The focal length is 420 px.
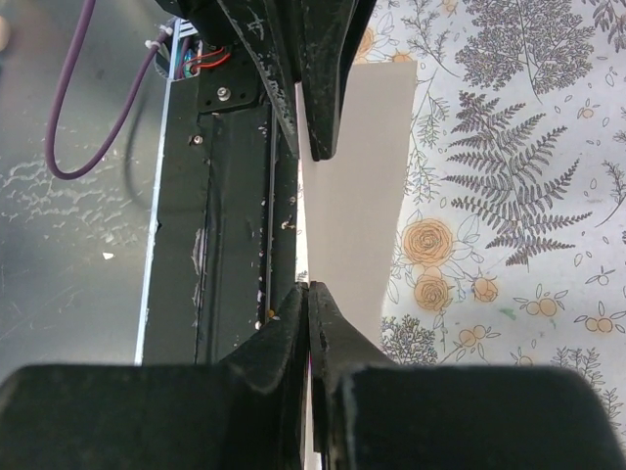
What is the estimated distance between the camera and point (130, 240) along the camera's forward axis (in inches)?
17.23

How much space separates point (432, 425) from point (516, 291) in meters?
0.318

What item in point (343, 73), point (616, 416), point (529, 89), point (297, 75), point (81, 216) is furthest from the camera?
point (81, 216)

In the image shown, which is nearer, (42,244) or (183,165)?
(183,165)

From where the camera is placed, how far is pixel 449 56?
38.0 cm

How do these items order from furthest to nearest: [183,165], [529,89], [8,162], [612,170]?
[8,162] > [183,165] > [529,89] > [612,170]

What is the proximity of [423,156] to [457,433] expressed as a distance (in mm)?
354

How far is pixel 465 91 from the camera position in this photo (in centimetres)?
36.7

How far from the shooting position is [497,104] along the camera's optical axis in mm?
355

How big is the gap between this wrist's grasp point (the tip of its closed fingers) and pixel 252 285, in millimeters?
241

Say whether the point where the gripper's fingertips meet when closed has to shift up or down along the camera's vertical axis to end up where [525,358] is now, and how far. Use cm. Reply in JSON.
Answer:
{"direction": "down", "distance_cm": 6.9}

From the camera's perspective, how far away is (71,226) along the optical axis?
470 millimetres

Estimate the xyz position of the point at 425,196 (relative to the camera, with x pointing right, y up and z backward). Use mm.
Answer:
(94, 32, -354)

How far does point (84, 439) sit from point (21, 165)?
614 millimetres

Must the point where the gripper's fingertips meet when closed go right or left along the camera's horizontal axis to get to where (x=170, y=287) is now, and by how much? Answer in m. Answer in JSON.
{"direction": "left", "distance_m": 0.136}

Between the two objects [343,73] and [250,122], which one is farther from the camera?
[250,122]

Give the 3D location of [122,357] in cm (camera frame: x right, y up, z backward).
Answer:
(-18.4, -11.9, -40.5)

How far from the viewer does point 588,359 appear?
288mm

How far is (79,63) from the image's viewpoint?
1.783 feet

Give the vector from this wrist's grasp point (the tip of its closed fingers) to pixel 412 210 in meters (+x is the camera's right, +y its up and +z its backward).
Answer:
(0.084, 0.041, -0.206)

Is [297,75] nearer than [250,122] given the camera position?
Yes

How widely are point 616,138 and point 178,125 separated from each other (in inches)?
15.82

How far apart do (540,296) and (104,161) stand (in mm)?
458

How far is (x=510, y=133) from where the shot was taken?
13.59 inches

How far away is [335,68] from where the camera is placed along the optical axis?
0.116 metres

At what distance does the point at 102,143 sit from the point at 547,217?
18.32 inches

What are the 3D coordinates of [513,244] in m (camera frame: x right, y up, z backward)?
(0.153, -0.007, -0.323)
